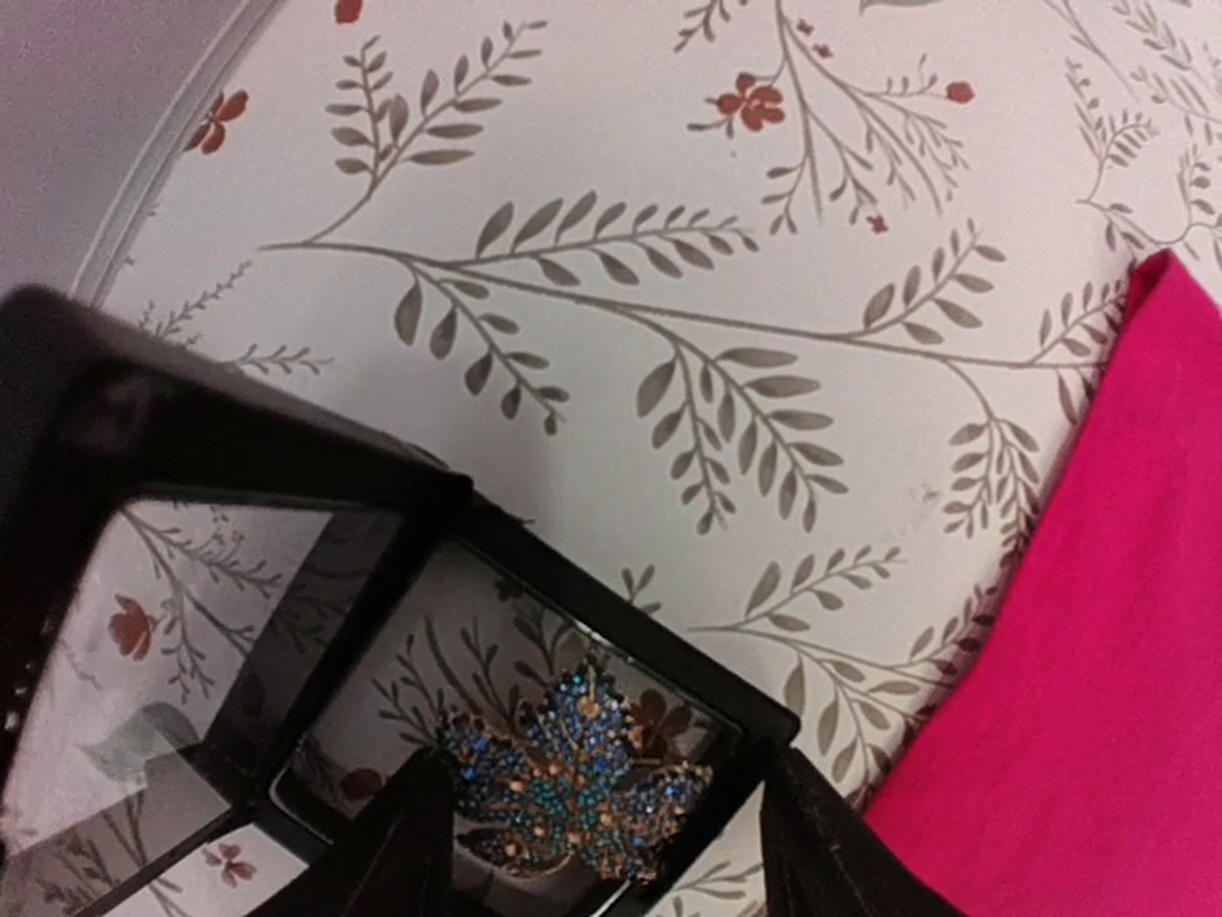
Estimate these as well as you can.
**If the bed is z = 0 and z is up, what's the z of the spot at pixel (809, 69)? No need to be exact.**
Its height is 0.00 m.

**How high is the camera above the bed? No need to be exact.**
It's 0.10 m up.

